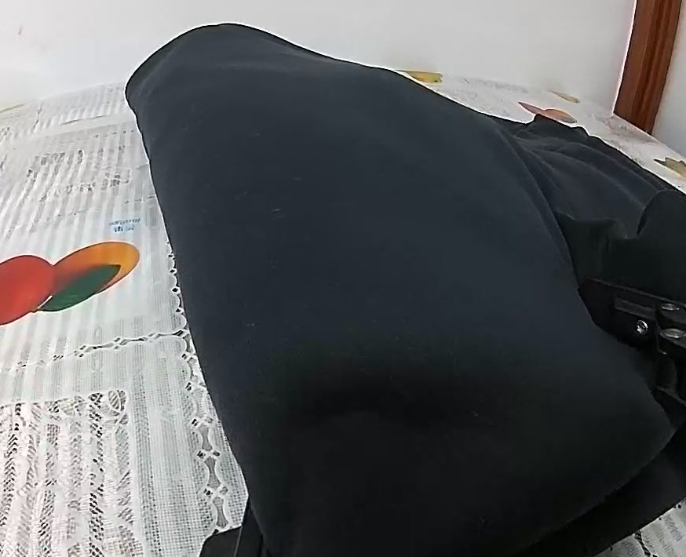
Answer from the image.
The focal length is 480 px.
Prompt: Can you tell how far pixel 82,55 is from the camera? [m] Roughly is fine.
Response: approximately 0.44 m

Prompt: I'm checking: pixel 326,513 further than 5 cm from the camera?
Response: yes

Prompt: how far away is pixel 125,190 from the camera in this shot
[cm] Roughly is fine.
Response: approximately 26 cm

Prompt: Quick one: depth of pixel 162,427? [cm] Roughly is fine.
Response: approximately 14 cm

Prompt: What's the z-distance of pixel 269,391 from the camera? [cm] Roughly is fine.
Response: approximately 9 cm

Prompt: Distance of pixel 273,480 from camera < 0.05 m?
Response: no

